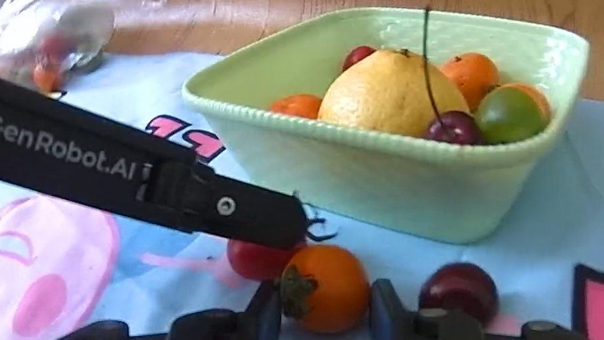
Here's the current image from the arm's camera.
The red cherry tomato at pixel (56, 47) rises 43 mm from the work surface.
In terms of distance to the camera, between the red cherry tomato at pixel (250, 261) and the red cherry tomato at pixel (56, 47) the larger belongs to the red cherry tomato at pixel (56, 47).
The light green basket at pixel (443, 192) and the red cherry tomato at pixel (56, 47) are 430 mm apart.
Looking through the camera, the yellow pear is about 190 mm away.
